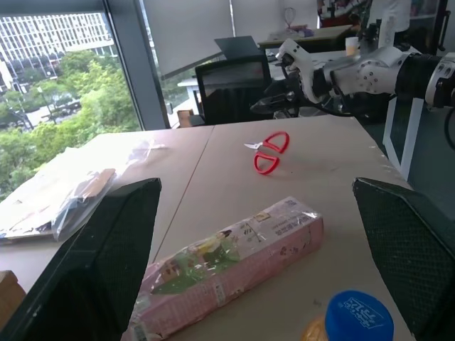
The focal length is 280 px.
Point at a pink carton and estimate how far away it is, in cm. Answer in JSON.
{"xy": [183, 287], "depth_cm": 27.7}
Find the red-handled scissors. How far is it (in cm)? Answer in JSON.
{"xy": [280, 149], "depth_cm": 56.9}
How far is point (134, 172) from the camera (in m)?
0.60
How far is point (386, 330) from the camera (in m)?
0.14
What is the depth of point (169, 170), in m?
0.58
